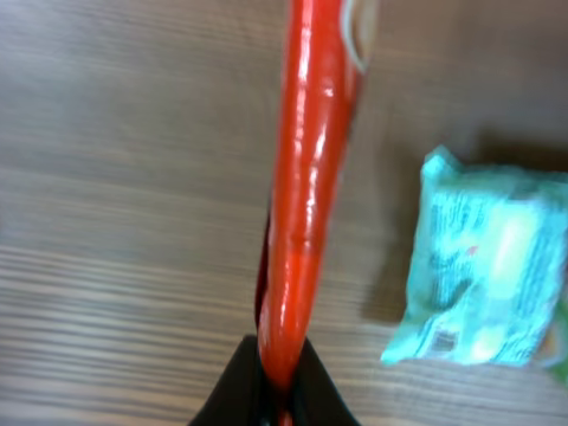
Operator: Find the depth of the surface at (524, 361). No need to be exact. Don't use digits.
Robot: Twenty-one centimetres.
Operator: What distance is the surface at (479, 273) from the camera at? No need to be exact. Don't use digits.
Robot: Nineteen centimetres.
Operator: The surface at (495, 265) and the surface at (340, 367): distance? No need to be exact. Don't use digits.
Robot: Twelve centimetres.
